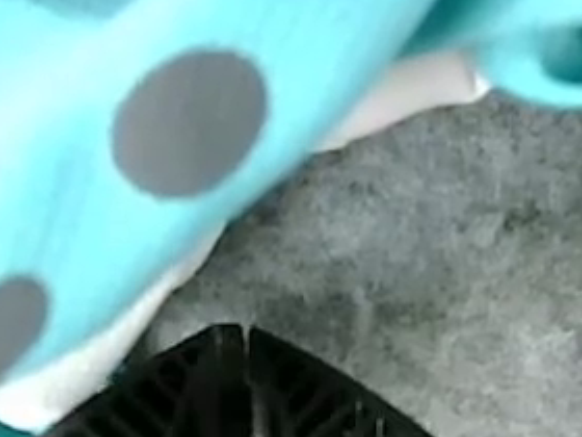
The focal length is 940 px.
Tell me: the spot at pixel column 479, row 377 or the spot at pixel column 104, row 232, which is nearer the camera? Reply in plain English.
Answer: That's the spot at pixel column 104, row 232.
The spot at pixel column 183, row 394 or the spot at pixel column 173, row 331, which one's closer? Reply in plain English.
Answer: The spot at pixel column 183, row 394 is closer.
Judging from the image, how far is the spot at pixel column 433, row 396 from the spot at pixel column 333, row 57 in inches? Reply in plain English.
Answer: It's about 3 inches.
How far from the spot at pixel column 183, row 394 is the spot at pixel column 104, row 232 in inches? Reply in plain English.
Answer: It comes to 2 inches.
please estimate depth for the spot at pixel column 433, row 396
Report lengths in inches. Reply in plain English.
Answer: 5 inches.
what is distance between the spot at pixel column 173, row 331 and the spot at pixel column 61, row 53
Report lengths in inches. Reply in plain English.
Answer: Roughly 3 inches in a straight line.
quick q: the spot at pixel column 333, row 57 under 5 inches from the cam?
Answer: yes
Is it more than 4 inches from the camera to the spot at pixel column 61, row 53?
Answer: no
